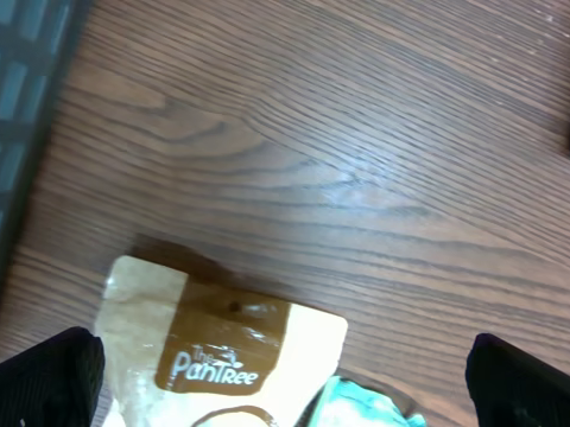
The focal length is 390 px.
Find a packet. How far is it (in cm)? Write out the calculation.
Position in the image: (222, 354)
Endpoints: (100, 336), (314, 396)
Size in pixels = √((314 − 100)² + (396 − 336)²) = 222 px
Physical size ≈ 13.9 cm
Distance = focal length × physical size / size in pixels = 390 × 13.9 / 222 = 24.4 cm
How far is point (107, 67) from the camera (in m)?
0.237
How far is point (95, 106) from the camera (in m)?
0.239
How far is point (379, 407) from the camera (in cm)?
25.8
